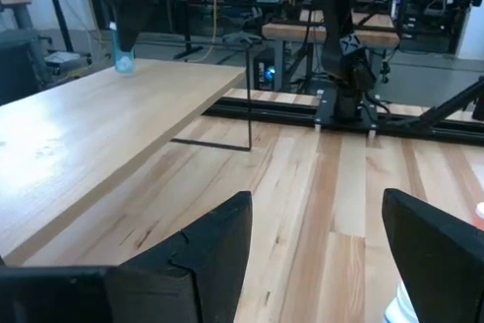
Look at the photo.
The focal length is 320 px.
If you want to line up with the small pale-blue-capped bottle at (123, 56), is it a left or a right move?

left

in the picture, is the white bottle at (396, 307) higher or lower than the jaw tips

lower

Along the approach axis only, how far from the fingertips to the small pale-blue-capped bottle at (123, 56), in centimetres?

~33.5cm

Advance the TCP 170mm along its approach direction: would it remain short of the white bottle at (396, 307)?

nope

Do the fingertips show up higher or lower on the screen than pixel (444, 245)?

higher

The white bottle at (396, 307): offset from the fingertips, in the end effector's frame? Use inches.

right 2.8in, down 5.2in, forward 3.3in

